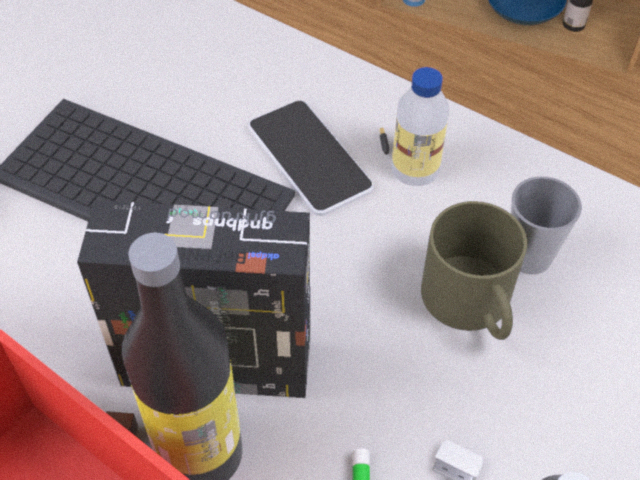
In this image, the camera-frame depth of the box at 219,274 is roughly 700mm.
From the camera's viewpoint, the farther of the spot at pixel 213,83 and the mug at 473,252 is the spot at pixel 213,83.
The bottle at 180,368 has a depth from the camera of 642mm.
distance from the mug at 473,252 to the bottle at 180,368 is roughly 397mm
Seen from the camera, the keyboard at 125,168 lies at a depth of 998mm.
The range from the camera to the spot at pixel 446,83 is 2133mm.
